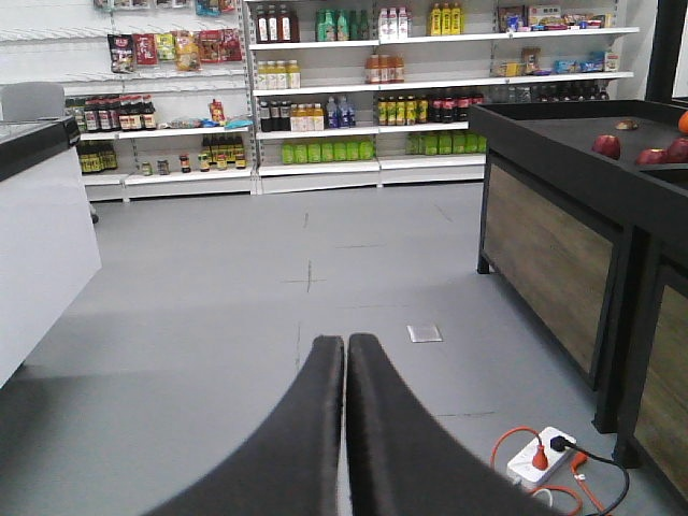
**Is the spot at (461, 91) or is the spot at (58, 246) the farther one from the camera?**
the spot at (461, 91)

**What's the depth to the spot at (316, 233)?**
308 cm

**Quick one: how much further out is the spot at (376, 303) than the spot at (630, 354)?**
89 cm

